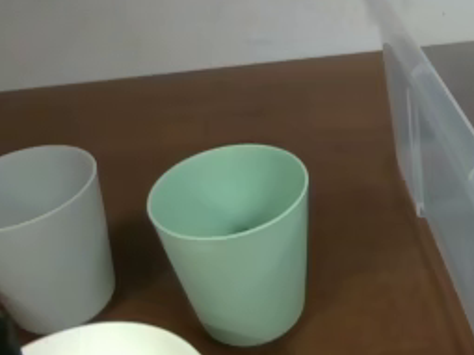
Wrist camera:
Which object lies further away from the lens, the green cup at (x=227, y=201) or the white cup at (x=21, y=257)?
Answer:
green cup
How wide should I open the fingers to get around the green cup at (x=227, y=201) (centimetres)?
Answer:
6.6
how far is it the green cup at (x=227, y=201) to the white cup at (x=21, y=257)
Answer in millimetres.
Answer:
106
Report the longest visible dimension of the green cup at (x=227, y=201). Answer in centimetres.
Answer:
10.0
